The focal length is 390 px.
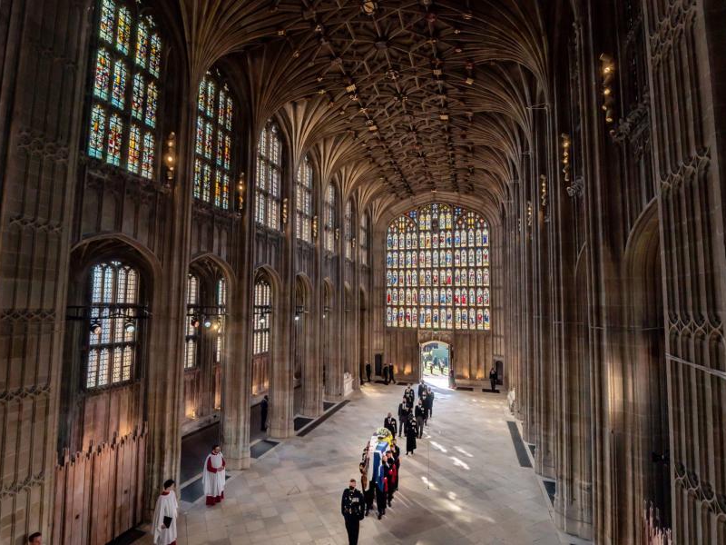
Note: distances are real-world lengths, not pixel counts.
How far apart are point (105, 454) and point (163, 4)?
1207 cm

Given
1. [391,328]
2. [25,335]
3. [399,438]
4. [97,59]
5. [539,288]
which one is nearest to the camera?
[25,335]

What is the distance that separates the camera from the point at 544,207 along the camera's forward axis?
1389 centimetres

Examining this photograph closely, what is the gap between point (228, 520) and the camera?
33.3 ft

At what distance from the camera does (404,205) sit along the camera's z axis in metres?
34.2

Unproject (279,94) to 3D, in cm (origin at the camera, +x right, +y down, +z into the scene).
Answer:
(-334, -718, 1600)

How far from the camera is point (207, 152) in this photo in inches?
537

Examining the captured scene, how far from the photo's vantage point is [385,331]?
3355 cm

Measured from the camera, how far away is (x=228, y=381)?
47.7ft

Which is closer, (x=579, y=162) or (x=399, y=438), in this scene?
(x=579, y=162)

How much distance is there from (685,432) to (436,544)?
22.4 ft

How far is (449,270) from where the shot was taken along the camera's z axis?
1293 inches

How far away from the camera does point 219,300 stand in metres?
18.3

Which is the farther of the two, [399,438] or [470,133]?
[470,133]

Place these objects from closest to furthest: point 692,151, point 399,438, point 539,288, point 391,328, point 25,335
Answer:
point 692,151 → point 25,335 → point 539,288 → point 399,438 → point 391,328

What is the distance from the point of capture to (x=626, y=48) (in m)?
7.51

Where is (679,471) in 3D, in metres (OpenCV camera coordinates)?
(3.73, 2.34, 4.53)

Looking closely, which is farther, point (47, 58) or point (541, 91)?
point (541, 91)

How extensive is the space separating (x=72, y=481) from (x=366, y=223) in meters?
27.0

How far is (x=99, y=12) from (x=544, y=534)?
17079 millimetres

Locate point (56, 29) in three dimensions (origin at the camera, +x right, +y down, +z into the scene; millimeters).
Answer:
(-6186, -4913, 8126)

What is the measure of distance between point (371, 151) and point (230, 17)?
12645 millimetres

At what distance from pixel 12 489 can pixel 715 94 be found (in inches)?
460
